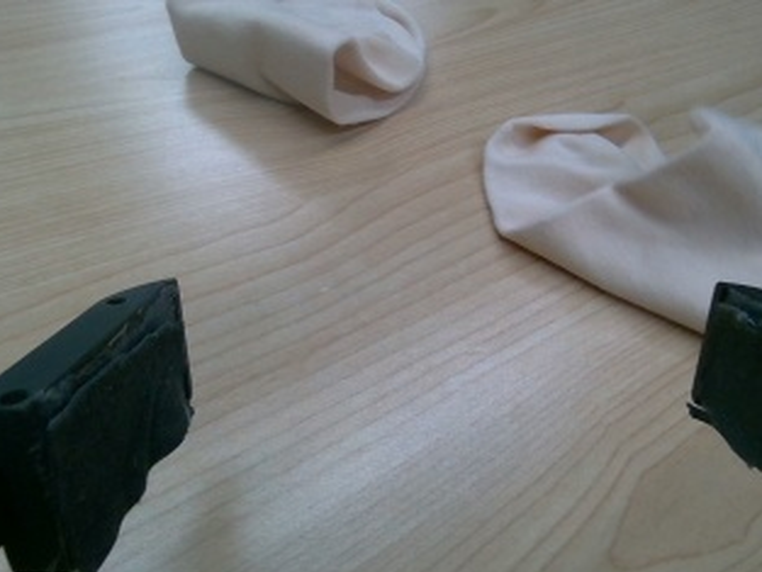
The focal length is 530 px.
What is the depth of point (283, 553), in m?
0.109
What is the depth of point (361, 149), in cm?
19.5
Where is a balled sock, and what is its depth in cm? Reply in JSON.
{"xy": [310, 47], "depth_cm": 17.4}
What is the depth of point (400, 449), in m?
0.126
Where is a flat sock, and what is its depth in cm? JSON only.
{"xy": [651, 220], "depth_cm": 16.4}
